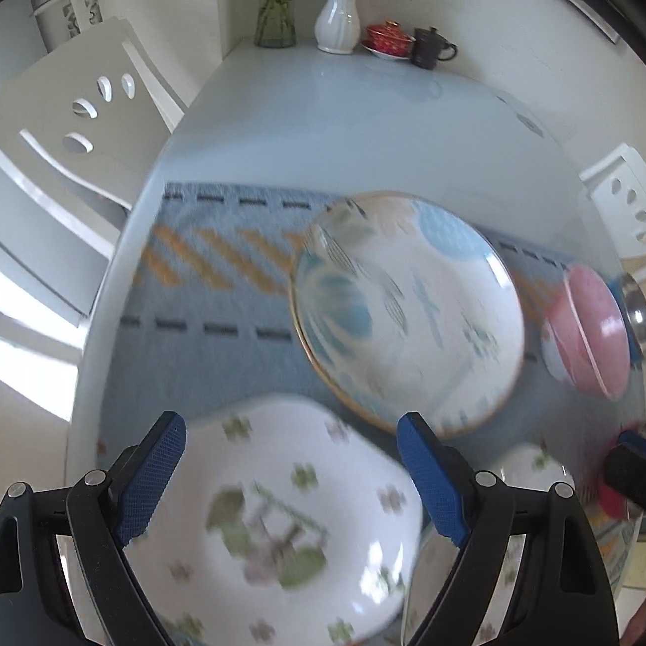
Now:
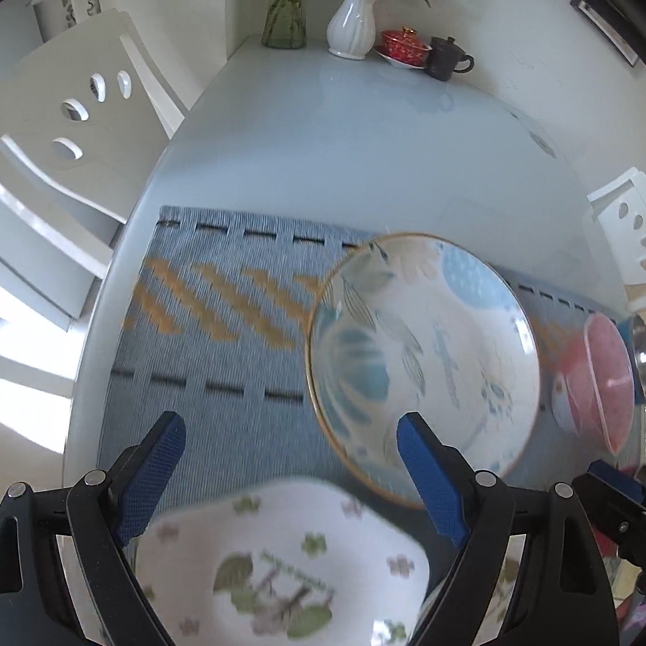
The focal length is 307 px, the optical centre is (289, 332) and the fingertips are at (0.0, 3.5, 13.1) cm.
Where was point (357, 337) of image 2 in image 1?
[339, 281]
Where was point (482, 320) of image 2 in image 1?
[462, 271]
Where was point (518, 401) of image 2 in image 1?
[503, 344]
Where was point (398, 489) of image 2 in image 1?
[381, 412]
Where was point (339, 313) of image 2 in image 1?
[322, 260]
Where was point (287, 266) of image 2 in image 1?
[277, 227]
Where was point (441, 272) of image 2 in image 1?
[418, 227]
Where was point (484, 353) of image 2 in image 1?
[466, 300]
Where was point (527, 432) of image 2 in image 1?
[514, 371]
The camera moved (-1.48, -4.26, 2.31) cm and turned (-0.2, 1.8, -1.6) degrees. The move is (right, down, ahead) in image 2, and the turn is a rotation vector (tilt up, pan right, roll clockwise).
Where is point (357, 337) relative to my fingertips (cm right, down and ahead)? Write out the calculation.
Same point in image 1: (339, 281)
Lens distortion: small
With the camera's turn undone = (339, 281) rotated by (0.2, -1.8, 1.6) degrees = (331, 281)
Shift in y = 281 − 337 = -56 px
Pixels from centre = 281 − 332 = -51 px
Depth = (focal length × move down − pixels from centre × move ahead) ÷ shift = (307 × (-4.26) − (-51) × 2.31) ÷ (-56) = (-1307.82 − (-117.81)) ÷ (-56) = -1190.01 ÷ (-56) = 21.3 cm
Right of the camera = (x − centre x) × depth ÷ focal length = (357 − 289) × 21.3 ÷ 307 = 4.7 cm
Down from the camera = (y − centre y) × depth ÷ focal length = (337 − 332) × 21.3 ÷ 307 = 0.3 cm
From the fingertips = (right, down, depth) − fingertips = (4.7, 0.3, 21.3) − (0.0, 3.5, 13.1) = (4.7, -3.2, 8.2) cm
Between the fingers? no
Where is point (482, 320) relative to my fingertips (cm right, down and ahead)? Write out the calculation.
Same point in image 1: (462, 271)
Lens distortion: too large to triangulate
Depth ≈ 22.5 cm
Right of the camera ≈ 16.5 cm
Down from the camera ≈ -1.0 cm
From the fingertips = (right, down, depth) − fingertips = (16.5, -1.0, 22.5) − (0.0, 3.5, 13.1) = (16.5, -4.5, 9.4) cm
Between the fingers? no
